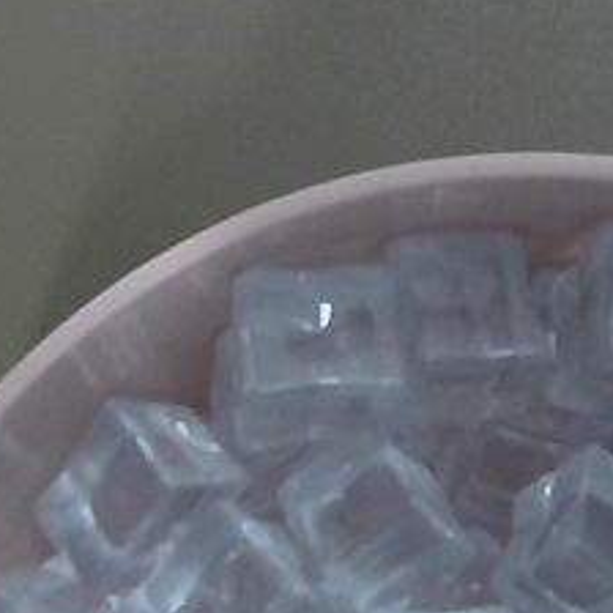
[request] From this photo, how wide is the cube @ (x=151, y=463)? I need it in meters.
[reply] That'd be about 0.019 meters.
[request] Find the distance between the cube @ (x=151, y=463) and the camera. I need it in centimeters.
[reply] 19.8 centimeters from the camera.
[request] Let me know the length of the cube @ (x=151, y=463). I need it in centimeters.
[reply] 3.0 centimeters.
